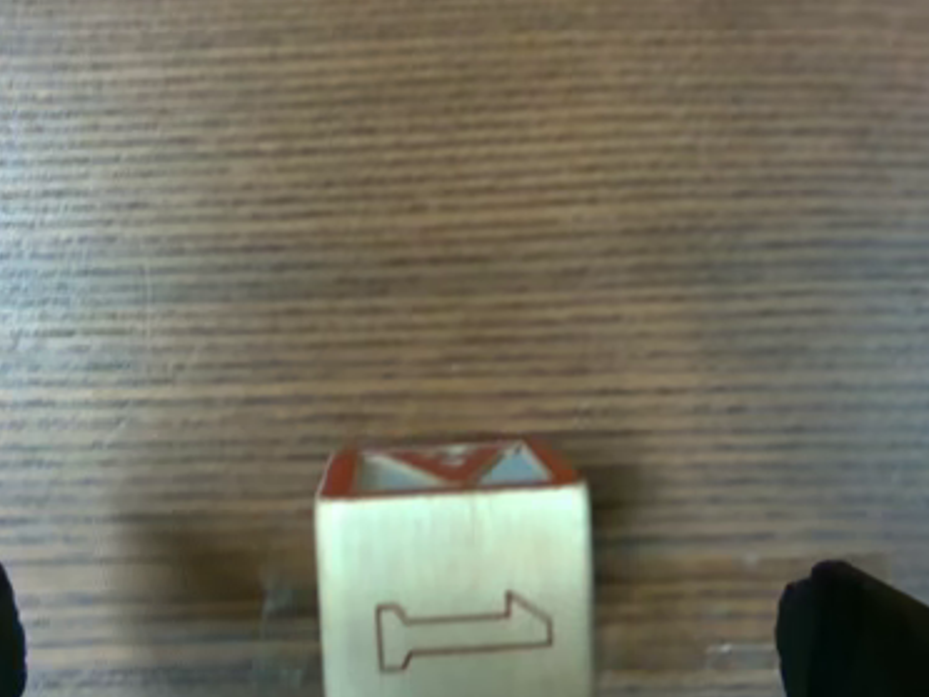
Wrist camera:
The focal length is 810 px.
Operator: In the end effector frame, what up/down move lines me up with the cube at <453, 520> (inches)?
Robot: 0.6 inches up
